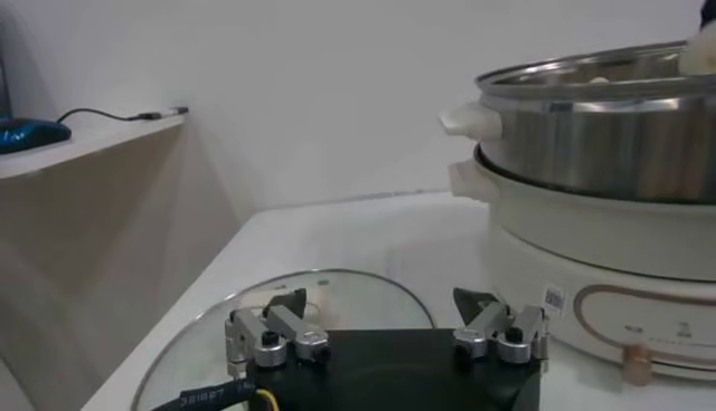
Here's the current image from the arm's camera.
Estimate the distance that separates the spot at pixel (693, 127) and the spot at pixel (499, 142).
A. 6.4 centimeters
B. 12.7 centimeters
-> B
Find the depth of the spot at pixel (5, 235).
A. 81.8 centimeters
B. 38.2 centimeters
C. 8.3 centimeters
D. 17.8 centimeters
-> A
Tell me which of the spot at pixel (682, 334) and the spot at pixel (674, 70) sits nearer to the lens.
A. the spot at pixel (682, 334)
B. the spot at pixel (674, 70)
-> A
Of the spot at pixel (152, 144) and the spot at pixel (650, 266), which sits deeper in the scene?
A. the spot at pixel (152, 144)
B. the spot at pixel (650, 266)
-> A
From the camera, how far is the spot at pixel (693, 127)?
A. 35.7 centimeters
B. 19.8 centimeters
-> B
